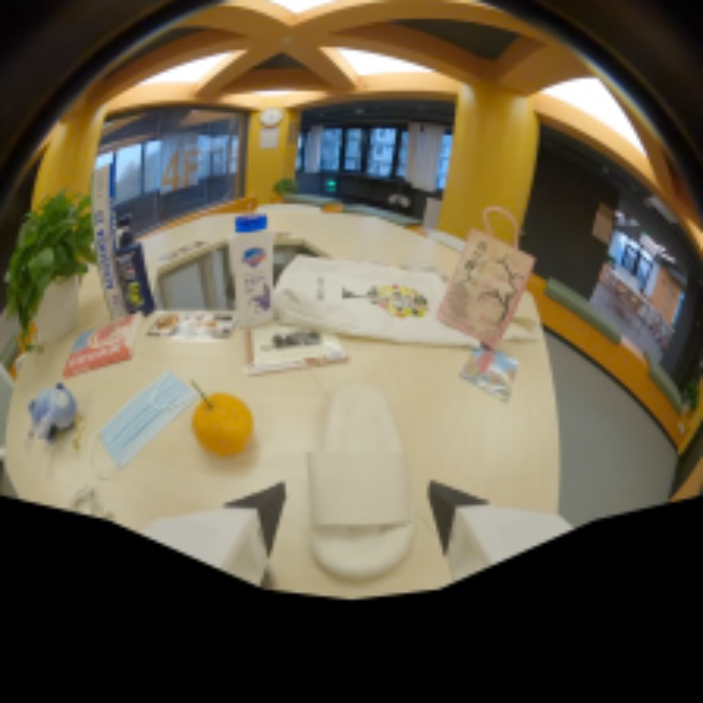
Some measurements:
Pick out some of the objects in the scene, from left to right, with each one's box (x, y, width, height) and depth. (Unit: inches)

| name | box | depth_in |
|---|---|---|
| blue face mask | [100, 370, 98, 98] | 13.1 |
| orange fruit | [191, 392, 63, 63] | 10.1 |
| white tube bottle | [229, 213, 47, 113] | 15.4 |
| green potted plant | [273, 179, 25, 22] | 150.8 |
| white tote bag | [273, 254, 207, 94] | 22.8 |
| white slide slipper | [308, 383, 106, 194] | 9.4 |
| pink paper gift bag | [436, 207, 98, 141] | 19.2 |

